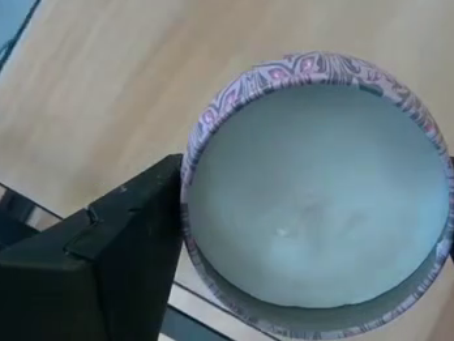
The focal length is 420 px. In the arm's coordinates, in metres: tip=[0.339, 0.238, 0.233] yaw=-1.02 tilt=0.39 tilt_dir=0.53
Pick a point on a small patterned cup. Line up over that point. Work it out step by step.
Small patterned cup: at (318, 183)
Spot straight below the gripper: (313, 185)
Error right in the image ≈ -0.001 m
Error up in the image ≈ 0.002 m
Image right, in the arm's axes = (cos(yaw), sin(yaw)) = (cos(-1.02), sin(-1.02)) = (0.523, -0.852)
Image up, in the arm's axes = (-sin(yaw), cos(yaw)) = (0.852, 0.523)
Move = error right × image right + error up × image up = -0.001 × (0.523, -0.852) + 0.002 × (0.852, 0.523) = (0.001, 0.002) m
Target = tip + move = (0.339, 0.238) + (0.001, 0.002) = (0.340, 0.240) m
Length of the move = √(0.001² + 0.002²) = 0.002 m
Already lined up (within 0.02 m)? 0.002 < 0.02, so yes
